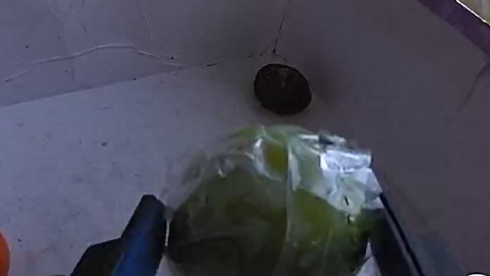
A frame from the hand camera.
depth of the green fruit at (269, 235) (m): 0.093
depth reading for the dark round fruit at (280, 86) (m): 0.295
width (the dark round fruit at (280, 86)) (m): 0.042
